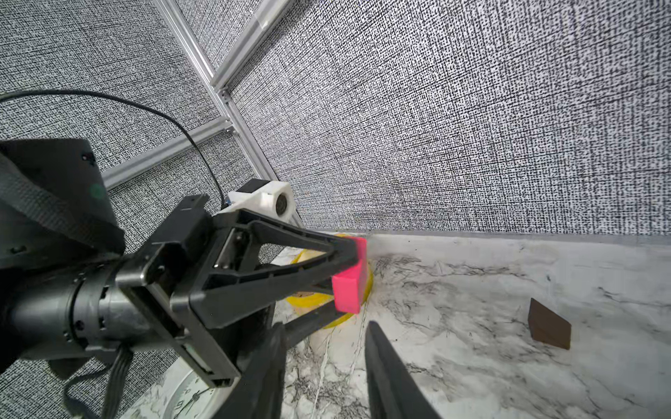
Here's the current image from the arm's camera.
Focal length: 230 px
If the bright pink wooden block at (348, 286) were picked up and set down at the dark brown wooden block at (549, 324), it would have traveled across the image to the right.
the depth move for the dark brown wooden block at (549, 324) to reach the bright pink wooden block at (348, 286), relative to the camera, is closer
